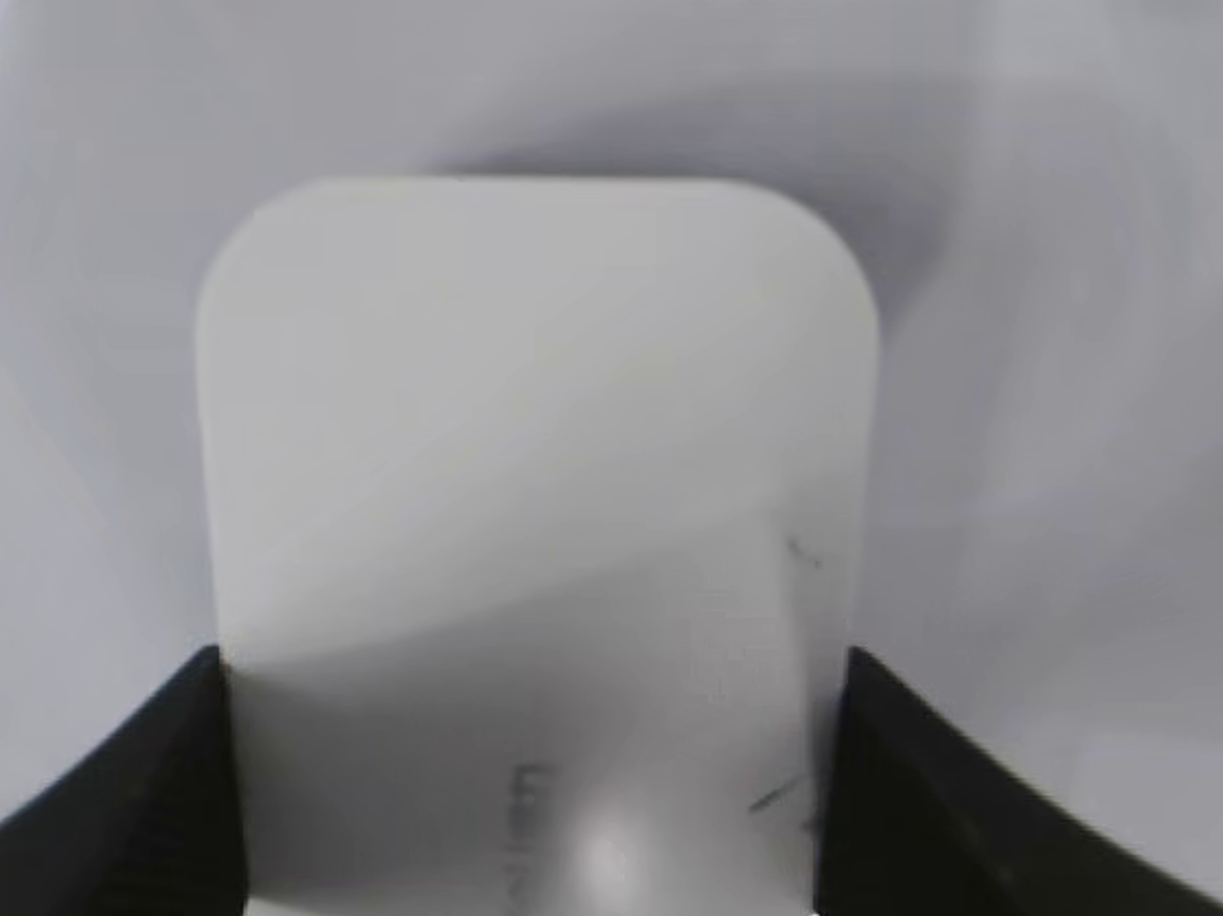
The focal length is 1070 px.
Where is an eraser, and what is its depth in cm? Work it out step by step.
Pixel: (535, 551)
Endpoints: (218, 614), (842, 614)
Size in the image = 842 - 218 = 624 px
Actual size ≈ 5.9 cm
Distance = focal length * actual size / size in the image = 1070 * 5.9 / 624 = 10.1 cm
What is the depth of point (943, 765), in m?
0.090
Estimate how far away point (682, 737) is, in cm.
10.5
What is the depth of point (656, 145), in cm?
12.4
